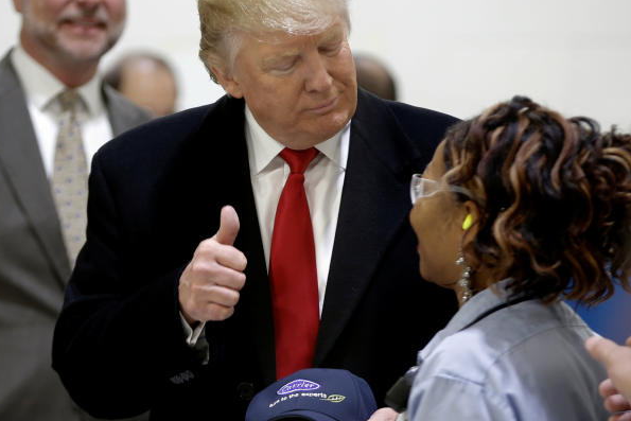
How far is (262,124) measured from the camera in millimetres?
3552

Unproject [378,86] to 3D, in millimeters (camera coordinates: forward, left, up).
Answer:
(5988, -154, 306)

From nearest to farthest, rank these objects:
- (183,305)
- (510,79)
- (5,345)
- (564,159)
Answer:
(564,159), (183,305), (5,345), (510,79)

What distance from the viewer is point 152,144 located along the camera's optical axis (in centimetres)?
374

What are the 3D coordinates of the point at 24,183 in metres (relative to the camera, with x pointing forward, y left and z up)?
(4.95, 0.59, 0.05)

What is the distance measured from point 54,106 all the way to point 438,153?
2359mm

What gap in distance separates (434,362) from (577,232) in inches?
8.5

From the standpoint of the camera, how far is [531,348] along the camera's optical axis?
2728 millimetres

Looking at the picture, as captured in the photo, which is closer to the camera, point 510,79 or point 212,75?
point 212,75

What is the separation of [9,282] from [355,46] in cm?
373

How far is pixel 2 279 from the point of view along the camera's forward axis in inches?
191

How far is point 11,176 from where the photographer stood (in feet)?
16.3

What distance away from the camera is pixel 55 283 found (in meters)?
4.88

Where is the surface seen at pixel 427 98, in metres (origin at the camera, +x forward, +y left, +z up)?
(8.45, -0.39, 0.39)

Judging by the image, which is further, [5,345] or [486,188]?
[5,345]

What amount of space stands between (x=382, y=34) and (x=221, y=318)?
5333mm

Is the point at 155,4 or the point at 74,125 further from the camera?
the point at 155,4

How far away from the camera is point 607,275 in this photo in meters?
2.82

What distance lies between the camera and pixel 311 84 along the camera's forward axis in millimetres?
3396

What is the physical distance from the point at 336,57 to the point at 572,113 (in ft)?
16.0

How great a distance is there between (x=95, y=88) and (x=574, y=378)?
2.70 metres

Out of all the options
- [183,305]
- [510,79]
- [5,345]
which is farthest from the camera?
[510,79]

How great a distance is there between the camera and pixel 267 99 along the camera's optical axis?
3.45 metres
